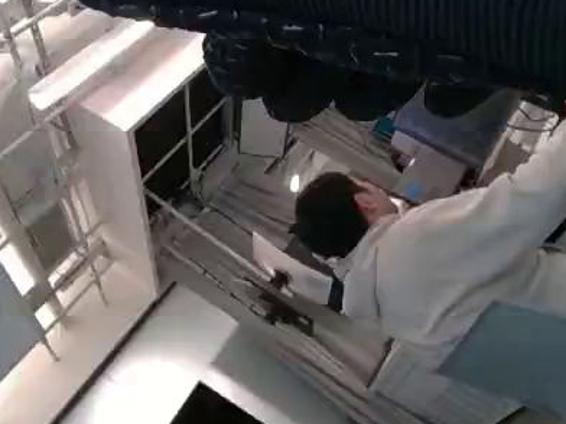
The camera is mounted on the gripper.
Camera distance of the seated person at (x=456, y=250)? About 102.4cm from the camera.
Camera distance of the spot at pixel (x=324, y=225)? About 123.0cm from the camera.
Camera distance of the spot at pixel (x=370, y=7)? About 7.3cm from the camera.
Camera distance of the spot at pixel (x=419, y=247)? About 105.9cm from the camera.
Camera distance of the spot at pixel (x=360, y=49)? About 7.9cm from the camera.
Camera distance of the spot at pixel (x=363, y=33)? About 7.6cm from the camera.
